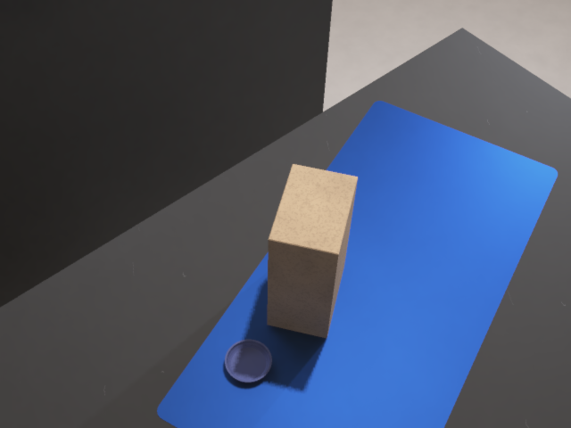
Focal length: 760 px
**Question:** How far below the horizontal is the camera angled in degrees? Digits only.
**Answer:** 52

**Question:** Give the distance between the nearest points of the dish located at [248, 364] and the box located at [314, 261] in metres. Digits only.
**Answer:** 0.027

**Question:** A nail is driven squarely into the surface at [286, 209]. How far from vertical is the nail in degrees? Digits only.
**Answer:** 0

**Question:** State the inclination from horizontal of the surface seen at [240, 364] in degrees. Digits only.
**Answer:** 0

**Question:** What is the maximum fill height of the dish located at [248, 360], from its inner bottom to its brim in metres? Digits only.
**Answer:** 0.007

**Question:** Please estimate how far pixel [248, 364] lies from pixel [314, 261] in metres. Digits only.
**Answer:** 0.160

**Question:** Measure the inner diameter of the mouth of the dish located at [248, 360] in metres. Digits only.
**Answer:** 0.047

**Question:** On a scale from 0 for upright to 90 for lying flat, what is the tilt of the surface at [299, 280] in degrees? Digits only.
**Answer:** 0

